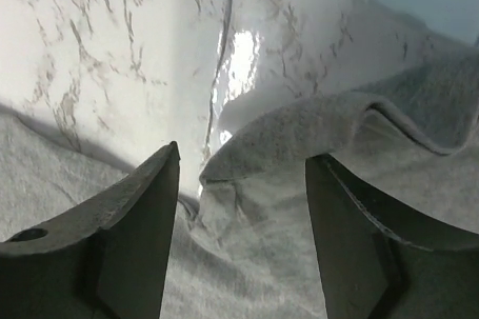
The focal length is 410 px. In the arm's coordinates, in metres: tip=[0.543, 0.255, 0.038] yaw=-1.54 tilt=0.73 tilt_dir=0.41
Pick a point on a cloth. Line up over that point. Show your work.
Cloth: at (242, 292)
Where the gripper would land: (246, 151)
Offset right in the picture ≈ -0.008 m
Offset up in the picture ≈ -0.074 m
Picture right, in the arm's axes = (cos(yaw), sin(yaw)) = (cos(-1.54), sin(-1.54)) = (0.031, -1.000)
Picture up, in the arm's axes = (-sin(yaw), cos(yaw)) = (1.000, 0.031)
Move = offset right · picture right + offset up · picture up = -0.008 · (0.031, -1.000) + (-0.074) · (1.000, 0.031) = (-0.074, 0.006) m
Target = tip + move = (0.543, 0.255) + (-0.074, 0.006) = (0.469, 0.261) m
Length of the move = √((-0.074)² + 0.006²) = 0.074 m
Lined up already (within 0.02 m)? 0.074 ≥ 0.02, so no
